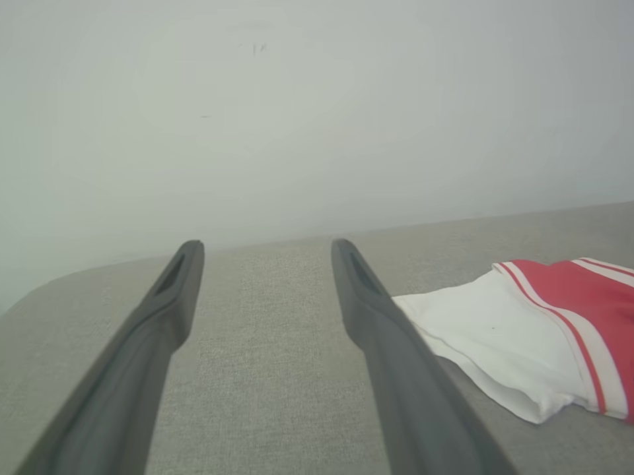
Give the depth of pixel (418, 45) relative to the camera. Measure in cm. Tell me briefly. -> It's about 51.7 centimeters away.
camera to pixel (179, 441) distance pls
Measure in cm. Tell me briefly. -> Maybe 20.7 centimeters.
Tell me how far into the scene pixel (329, 86) sits, measured from the camera. Measure in cm. Tell me briefly. -> I'd say 52.4 centimeters.
Please report the distance between the lens and pixel (623, 446). Measure in cm. Tell me briefly. -> Estimated at 19.8 centimeters.
How far back from the lens is pixel (623, 94) in cm? Tell me briefly. -> That's 60.2 centimeters.
Depth order question: does pixel (345, 455) come after pixel (510, 84) going away from the camera? Answer yes or no. -> No.
